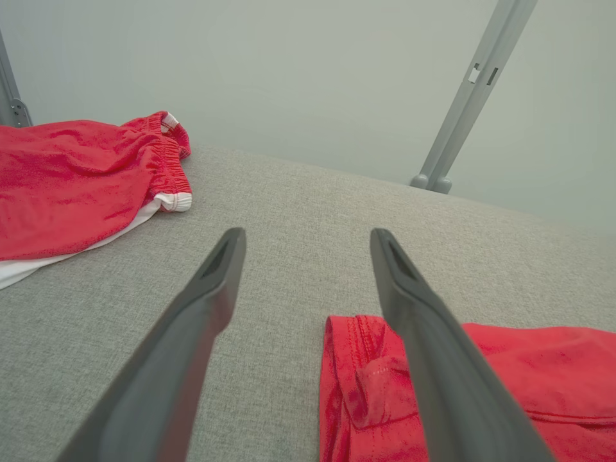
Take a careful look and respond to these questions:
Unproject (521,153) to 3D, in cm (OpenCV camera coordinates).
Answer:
(49.3, -17.9, 72.5)

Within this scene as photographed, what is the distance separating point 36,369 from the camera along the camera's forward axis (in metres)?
0.17

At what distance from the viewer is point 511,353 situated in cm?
21.8

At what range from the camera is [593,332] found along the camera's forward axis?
9.54 inches

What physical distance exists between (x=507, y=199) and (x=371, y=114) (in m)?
0.43

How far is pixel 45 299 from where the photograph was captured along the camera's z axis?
0.20 meters

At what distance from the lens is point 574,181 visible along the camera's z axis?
76.3 cm

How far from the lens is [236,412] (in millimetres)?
175

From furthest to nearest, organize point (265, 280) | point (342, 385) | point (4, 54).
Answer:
point (4, 54) → point (265, 280) → point (342, 385)

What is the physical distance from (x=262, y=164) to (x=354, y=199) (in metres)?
0.13

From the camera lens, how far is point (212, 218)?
0.944 ft

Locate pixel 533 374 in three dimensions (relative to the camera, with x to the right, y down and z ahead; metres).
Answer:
(0.149, 0.095, 0.209)

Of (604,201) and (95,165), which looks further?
(604,201)

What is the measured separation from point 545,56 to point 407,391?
0.71m

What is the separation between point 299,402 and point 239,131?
0.61 m

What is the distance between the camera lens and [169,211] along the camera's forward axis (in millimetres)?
282

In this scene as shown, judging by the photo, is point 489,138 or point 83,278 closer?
point 83,278

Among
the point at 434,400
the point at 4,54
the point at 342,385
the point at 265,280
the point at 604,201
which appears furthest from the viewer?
the point at 604,201

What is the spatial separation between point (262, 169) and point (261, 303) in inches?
8.13

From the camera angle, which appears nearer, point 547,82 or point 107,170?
point 107,170

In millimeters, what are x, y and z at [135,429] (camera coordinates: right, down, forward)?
(-30, 35, 54)

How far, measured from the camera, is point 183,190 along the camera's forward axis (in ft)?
0.89

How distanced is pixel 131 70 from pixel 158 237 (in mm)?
509
